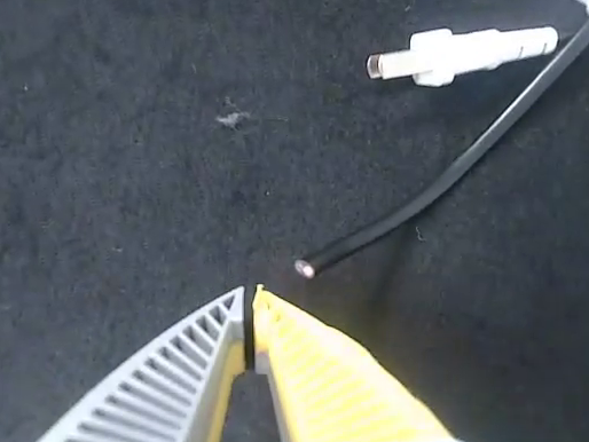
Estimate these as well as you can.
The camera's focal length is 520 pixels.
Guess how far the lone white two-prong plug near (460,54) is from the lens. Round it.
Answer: 6 inches.
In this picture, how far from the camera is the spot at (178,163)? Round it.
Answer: 6 inches.
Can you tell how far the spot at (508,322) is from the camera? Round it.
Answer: 6 inches.
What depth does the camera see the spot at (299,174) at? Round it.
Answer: 6 inches.
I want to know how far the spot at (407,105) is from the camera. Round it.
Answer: 6 inches.
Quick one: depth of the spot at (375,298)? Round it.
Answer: 6 inches.
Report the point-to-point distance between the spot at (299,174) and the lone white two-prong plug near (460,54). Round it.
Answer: 2 inches.
